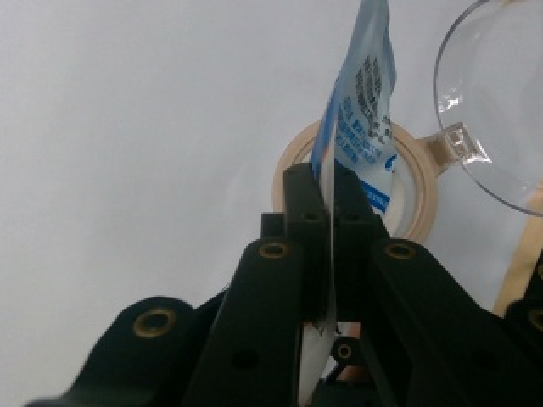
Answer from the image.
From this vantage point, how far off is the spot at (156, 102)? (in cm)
Maybe 28cm.

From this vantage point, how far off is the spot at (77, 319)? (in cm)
Maybe 27cm.

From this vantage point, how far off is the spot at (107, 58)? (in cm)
Maybe 28cm.

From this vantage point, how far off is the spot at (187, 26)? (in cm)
Maybe 28cm.

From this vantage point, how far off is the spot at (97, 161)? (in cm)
Maybe 28cm.

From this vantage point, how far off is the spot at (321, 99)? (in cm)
Maybe 27cm.

